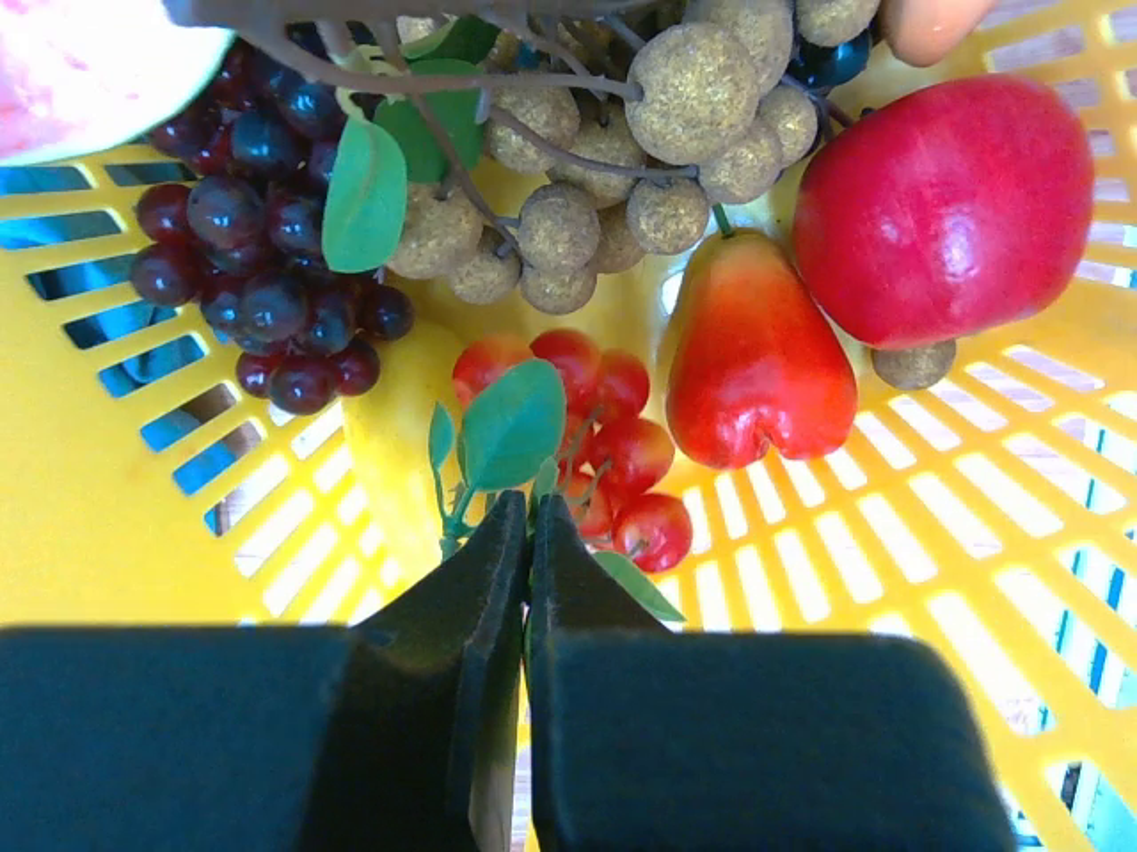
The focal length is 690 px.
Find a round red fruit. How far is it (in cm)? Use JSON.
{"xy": [652, 533], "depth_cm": 21.4}
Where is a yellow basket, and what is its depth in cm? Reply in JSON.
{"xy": [1017, 581], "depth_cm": 16.4}
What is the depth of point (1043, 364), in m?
0.228
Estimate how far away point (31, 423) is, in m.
0.167
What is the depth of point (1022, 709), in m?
0.139
